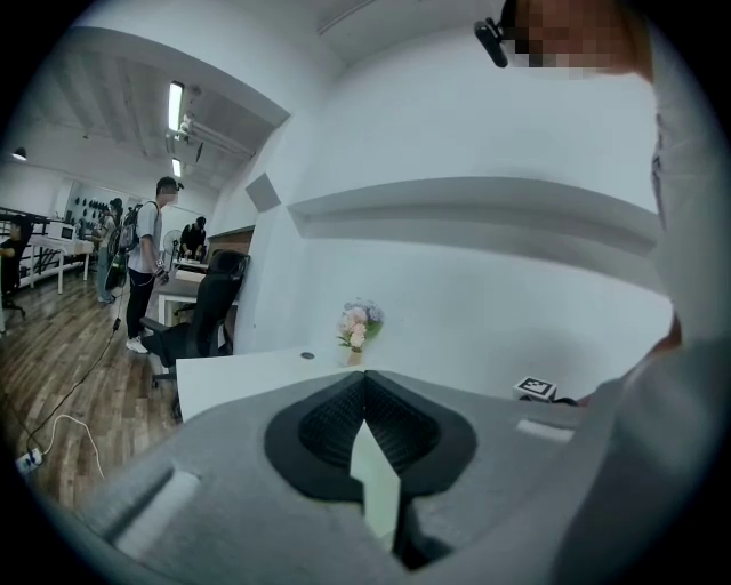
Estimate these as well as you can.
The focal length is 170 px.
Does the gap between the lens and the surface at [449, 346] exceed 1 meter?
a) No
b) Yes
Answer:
a
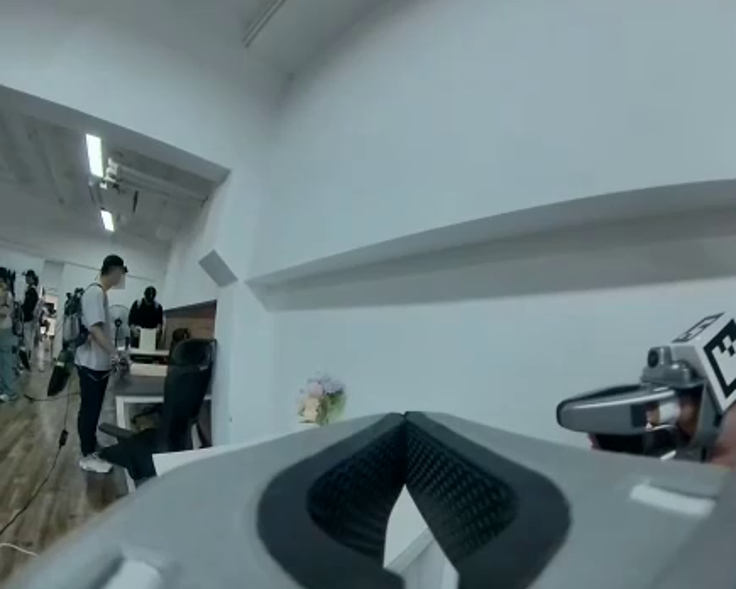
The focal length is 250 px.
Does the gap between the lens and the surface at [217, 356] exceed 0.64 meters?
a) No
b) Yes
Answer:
b
